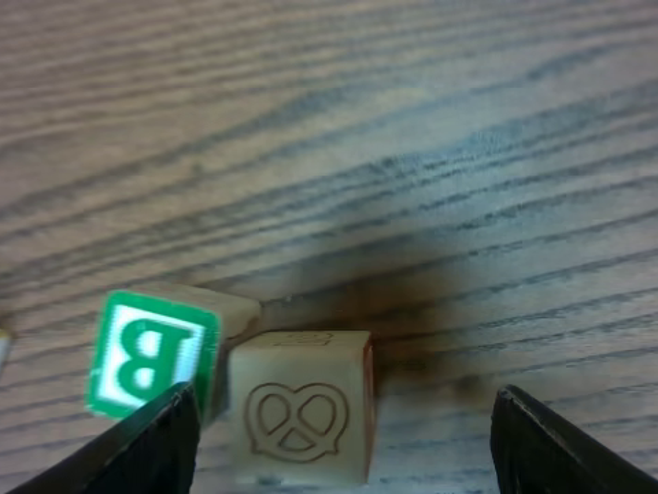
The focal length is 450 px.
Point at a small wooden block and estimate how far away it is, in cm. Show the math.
Pixel: (172, 324)
Edges: (98, 342), (223, 365)
Span in pixels = sqrt((223 - 98)**2 + (365 - 342)**2) = 127 px
Actual span ~ 3.1 cm
Depth = focal length * actual span / span in pixels = 450 * 3.1 / 127 = 11.0 cm
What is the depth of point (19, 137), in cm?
14.4
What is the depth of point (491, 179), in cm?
12.3
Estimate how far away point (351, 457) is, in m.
0.09
